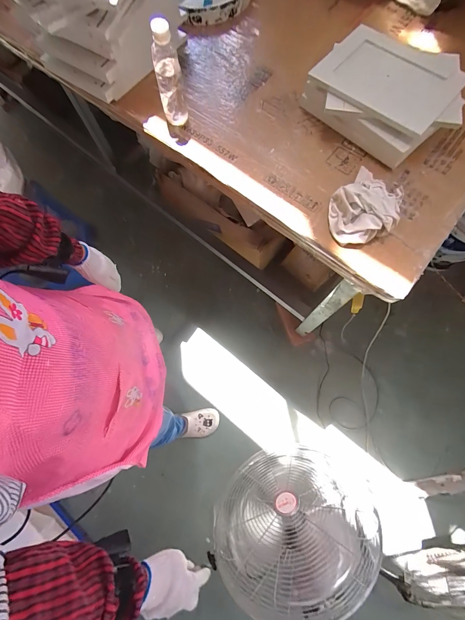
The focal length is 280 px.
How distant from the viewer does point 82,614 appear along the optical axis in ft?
1.040

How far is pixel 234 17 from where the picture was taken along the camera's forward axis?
2.348 feet

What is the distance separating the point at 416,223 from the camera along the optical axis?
0.585 meters

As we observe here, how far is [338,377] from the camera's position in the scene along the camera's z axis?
1.244 metres

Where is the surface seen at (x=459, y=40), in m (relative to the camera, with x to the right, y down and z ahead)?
(0.569, -0.676, 0.706)

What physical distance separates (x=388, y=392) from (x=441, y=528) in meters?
0.489

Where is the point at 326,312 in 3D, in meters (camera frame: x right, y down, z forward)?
(0.294, 0.009, 0.879)

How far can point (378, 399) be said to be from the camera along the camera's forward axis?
1.217 m

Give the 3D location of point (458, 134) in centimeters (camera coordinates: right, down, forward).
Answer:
(49.3, -38.3, 61.6)

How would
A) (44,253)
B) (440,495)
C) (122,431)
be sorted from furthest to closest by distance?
1. (440,495)
2. (122,431)
3. (44,253)

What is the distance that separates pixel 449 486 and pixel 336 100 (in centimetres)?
133.5

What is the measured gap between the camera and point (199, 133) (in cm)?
64.6

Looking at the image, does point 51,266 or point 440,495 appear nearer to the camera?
point 51,266

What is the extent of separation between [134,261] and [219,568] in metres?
1.232

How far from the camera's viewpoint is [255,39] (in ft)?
2.239

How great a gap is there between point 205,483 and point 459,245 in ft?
4.511

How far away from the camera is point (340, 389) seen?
1230 mm

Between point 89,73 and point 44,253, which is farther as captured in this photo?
point 89,73

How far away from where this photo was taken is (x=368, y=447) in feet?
3.788

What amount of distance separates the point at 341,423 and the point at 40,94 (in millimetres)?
1901

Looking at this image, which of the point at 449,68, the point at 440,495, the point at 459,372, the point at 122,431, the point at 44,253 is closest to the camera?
the point at 44,253

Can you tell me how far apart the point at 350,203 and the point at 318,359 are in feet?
2.767

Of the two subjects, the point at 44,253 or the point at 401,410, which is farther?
the point at 401,410
